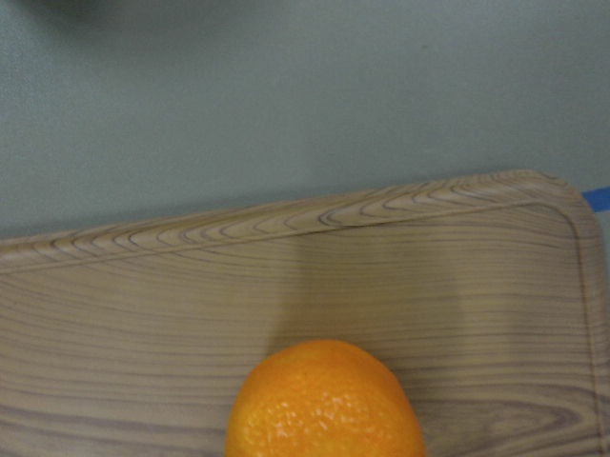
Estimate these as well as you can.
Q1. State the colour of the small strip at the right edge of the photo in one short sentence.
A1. The strip is blue.

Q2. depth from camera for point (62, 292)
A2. 0.191 m

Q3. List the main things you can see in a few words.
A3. An orange, a wood-grain tray, a grey-green surface, a strip of blue

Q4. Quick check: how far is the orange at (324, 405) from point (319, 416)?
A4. 0.004 m

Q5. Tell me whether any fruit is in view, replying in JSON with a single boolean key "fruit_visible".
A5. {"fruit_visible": true}

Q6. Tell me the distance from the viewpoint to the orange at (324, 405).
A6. 0.141 m

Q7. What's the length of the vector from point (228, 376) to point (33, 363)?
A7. 0.085 m

